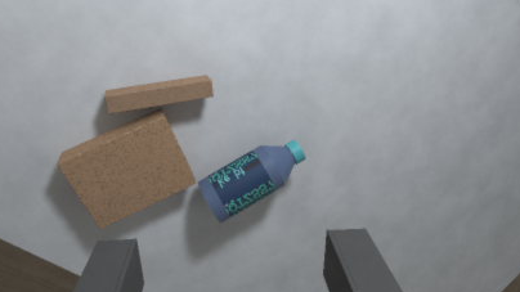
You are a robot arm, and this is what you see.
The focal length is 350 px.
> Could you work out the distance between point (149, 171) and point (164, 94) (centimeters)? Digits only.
9
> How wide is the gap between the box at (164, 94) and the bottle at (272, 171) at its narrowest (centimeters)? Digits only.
9
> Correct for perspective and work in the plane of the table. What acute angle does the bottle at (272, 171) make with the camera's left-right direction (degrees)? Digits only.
24
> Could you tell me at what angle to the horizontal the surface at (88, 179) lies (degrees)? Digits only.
0
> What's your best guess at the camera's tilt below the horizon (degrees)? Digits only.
59
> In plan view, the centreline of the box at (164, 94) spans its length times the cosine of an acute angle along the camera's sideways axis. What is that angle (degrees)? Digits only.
4
